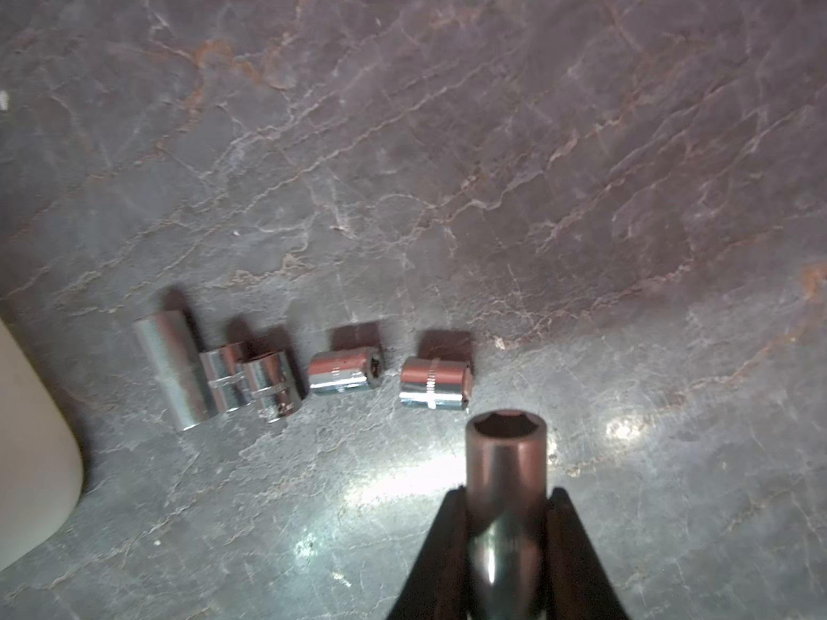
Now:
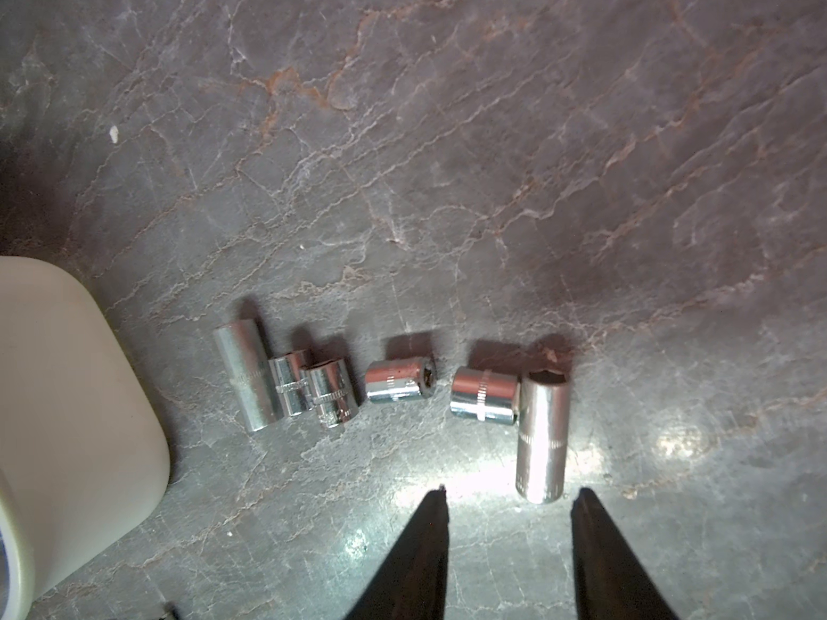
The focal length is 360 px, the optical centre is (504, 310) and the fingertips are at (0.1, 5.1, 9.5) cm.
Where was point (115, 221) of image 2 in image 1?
[7, 199]
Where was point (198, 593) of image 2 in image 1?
[120, 609]
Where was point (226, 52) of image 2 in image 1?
[143, 16]
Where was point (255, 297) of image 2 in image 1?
[183, 286]
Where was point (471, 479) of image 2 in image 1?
[421, 468]
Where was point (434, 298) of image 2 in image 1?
[381, 288]
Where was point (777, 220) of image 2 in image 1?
[701, 215]
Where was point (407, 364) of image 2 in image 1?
[353, 355]
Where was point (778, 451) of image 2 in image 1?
[702, 425]
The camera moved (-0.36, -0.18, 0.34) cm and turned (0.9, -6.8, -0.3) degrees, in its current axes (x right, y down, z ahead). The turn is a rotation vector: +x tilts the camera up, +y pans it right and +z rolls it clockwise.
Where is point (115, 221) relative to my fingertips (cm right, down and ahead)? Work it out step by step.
Same point in image 1: (7, 199)
Lens distortion: small
With the camera's turn undone = (7, 199) rotated by (-0.9, 6.8, 0.3) degrees = (116, 218)
Disparity in y = 218 - 221 = -3 px, too small to triangulate
Depth by eye ≈ 18.2 cm
Right of the camera ≈ -19.8 cm
Down from the camera ≈ -4.2 cm
Offset = (right, down, depth) - fingertips = (-19.8, -4.2, 18.2) - (0.1, 5.1, 9.5) = (-19.9, -9.3, 8.7) cm
If I closed now, would that point be between the fingertips? no
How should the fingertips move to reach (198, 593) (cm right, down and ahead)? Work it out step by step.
Same point in image 1: (120, 609)
Lens distortion: small
With the camera's turn undone = (120, 609) rotated by (-0.9, 6.8, 0.3) degrees = (196, 584)
Disparity in y = 584 - 593 = -9 px, too small to triangulate
Depth by eye ≈ 21.2 cm
Right of the camera ≈ -18.1 cm
Down from the camera ≈ 15.6 cm
Offset = (right, down, depth) - fingertips = (-18.1, 15.6, 21.2) - (0.1, 5.1, 9.5) = (-18.2, 10.5, 11.7) cm
If I closed now, would that point be between the fingertips? no
